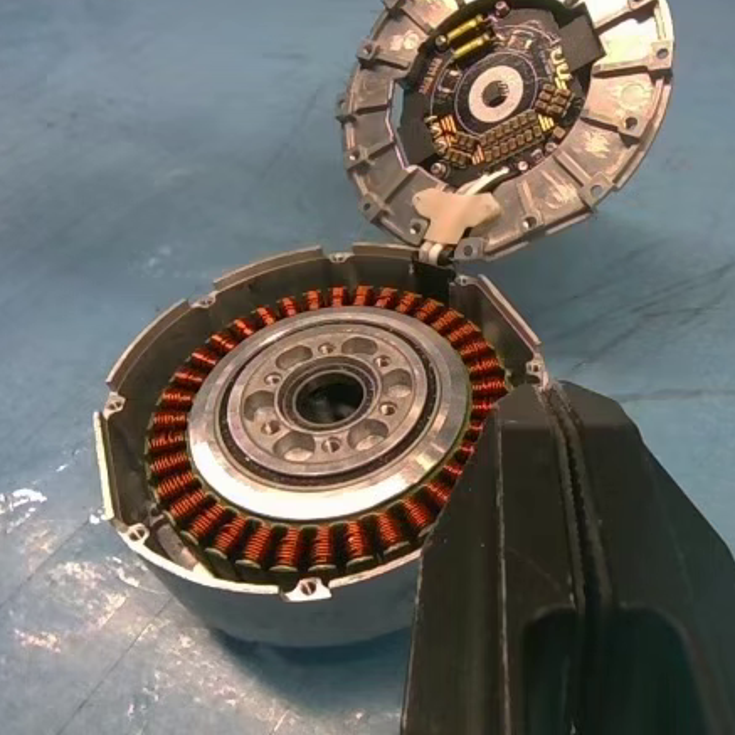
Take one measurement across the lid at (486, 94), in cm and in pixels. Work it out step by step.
Actual span: about 9.3 cm
Edge pixels: (347, 157), (668, 14)
Span in the image = sqrt((668 - 347)^2 + (157 - 14)^2) = 351 px
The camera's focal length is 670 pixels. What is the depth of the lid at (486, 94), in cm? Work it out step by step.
Distance from the camera = focal length * actual span / span in the image = 670 * 9.3 / 351 = 17.8 cm
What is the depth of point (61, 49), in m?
0.376
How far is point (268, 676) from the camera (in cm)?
13.5
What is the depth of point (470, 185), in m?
0.175
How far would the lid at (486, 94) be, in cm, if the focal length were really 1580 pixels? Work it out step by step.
Distance from the camera = focal length * actual span / span in the image = 1580 * 9.3 / 351 = 41.9 cm
